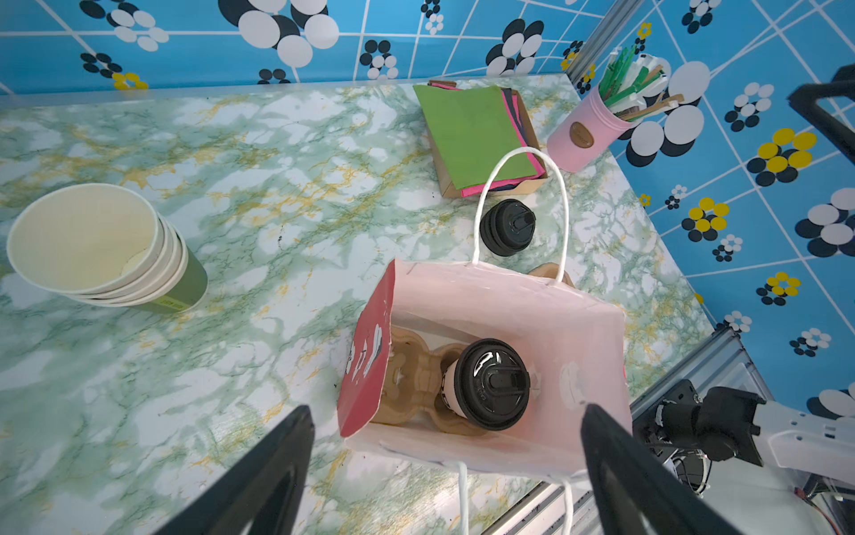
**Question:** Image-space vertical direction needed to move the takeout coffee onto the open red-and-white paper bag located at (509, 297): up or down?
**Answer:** Up.

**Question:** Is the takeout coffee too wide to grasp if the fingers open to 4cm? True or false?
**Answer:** True.

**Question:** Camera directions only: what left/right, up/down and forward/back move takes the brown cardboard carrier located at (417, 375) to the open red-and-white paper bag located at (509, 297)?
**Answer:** 10.0cm to the right; 11.2cm up; 10.3cm back.

